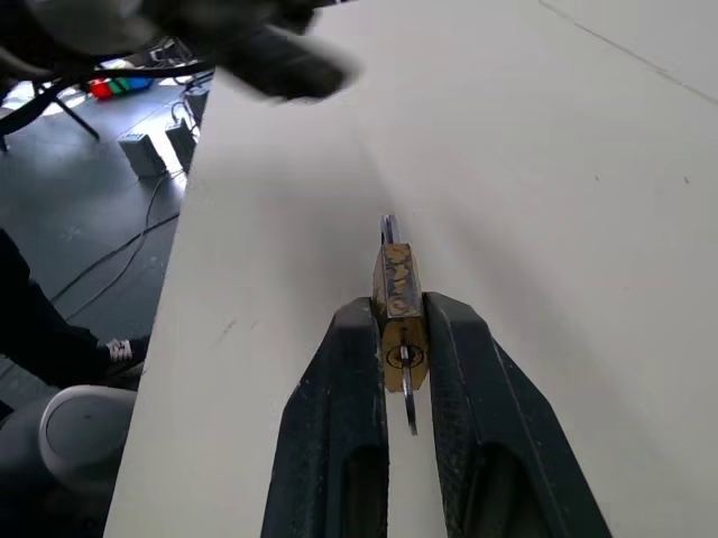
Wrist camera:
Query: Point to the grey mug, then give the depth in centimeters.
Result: not visible
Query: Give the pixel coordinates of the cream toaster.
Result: no cream toaster visible
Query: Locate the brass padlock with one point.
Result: (397, 300)
